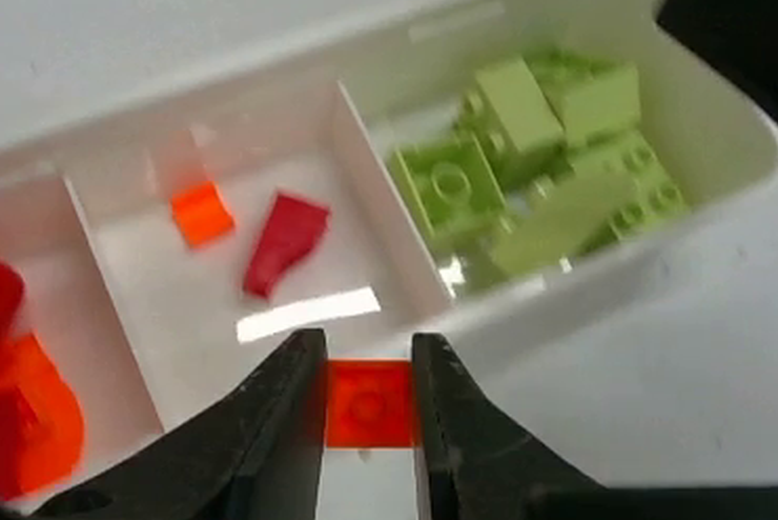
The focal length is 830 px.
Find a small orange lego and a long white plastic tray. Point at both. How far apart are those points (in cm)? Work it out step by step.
Small orange lego: pixel (200, 211), depth ≈ 26.9 cm
Long white plastic tray: pixel (144, 321), depth ≈ 25.9 cm
Gap in the image plane ≈ 3.8 cm
Depth gap = 26.9 - 25.9 = 1.0 cm
Total distance = √(gap in the image plane² + depth gap²) = √(3.8² + 1.0²) = 3.9 cm
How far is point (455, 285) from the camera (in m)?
0.278
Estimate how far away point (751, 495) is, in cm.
3.4
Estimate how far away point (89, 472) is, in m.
0.242
